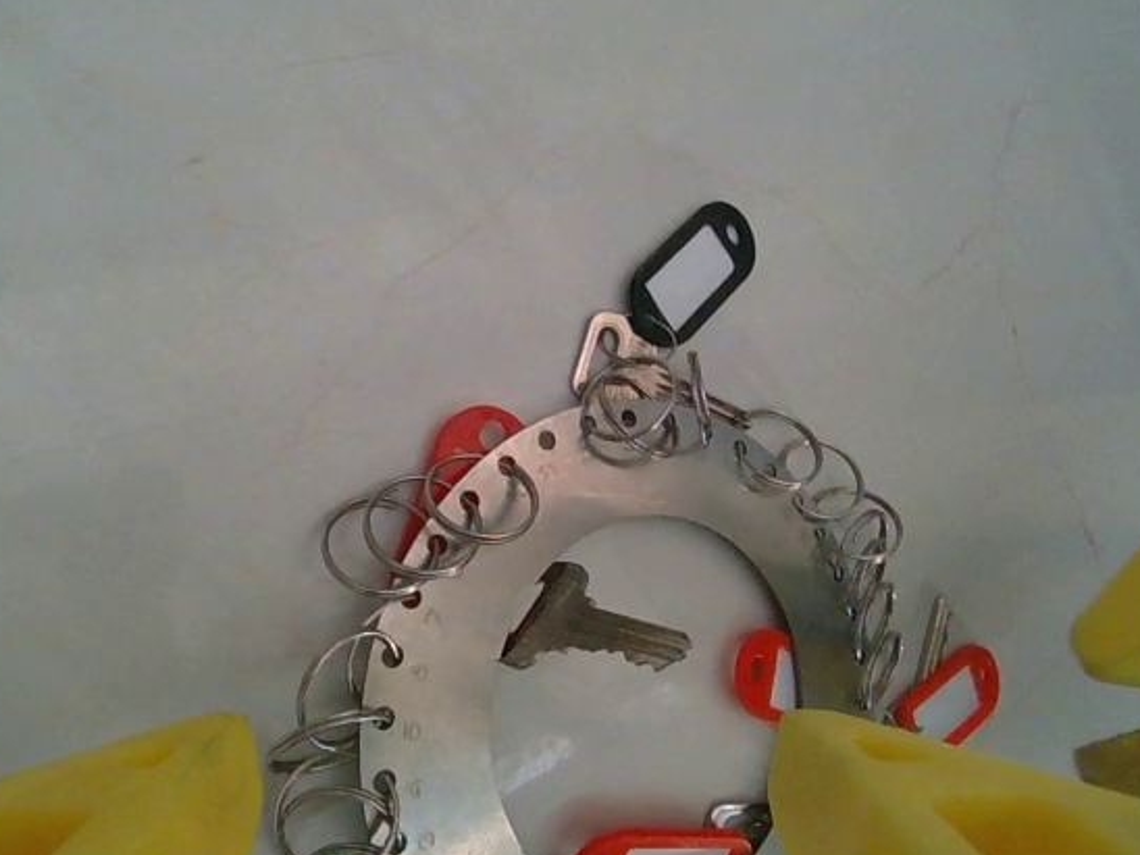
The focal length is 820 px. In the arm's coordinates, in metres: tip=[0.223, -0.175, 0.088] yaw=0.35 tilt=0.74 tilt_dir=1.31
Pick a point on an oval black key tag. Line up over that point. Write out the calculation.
Oval black key tag: pixel (702, 263)
Spot straight below the gripper: (343, 675)
Gap right in the image: about 0.089 m
Gap up in the image: about 0.094 m
Image right, in the arm's axes = (cos(yaw), sin(yaw)) = (cos(0.35), sin(0.35)) = (0.939, 0.343)
Image up, in the arm's axes = (-sin(yaw), cos(yaw)) = (-0.343, 0.939)
Move = gap right * image right + gap up * image up = 0.089 * (0.939, 0.343) + 0.094 * (-0.343, 0.939) = (0.051, 0.119) m
Target = tip + move = (0.223, -0.175) + (0.051, 0.119) = (0.274, -0.056) m
Distance to move = sqrt(0.051^2 + 0.119^2) = 0.129 m
Already lined up (within 0.02 m)? 0.129 >= 0.02, so no
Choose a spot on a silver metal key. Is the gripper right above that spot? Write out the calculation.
Silver metal key: pixel (564, 620)
Spot straight below the gripper: (343, 675)
Gap right in the image: about 0.047 m
Gap up in the image: about 0.008 m
Image right, in the arm's axes = (cos(yaw), sin(yaw)) = (cos(0.35), sin(0.35)) = (0.939, 0.343)
Image up, in the arm's axes = (-sin(yaw), cos(yaw)) = (-0.343, 0.939)
Move = gap right * image right + gap up * image up = 0.047 * (0.939, 0.343) + 0.008 * (-0.343, 0.939) = (0.041, 0.024) m
Target = tip + move = (0.223, -0.175) + (0.041, 0.024) = (0.264, -0.151) m
Distance to move = sqrt(0.041^2 + 0.024^2) = 0.048 m
Lined up (within 0.02 m)? 0.048 >= 0.02, so no
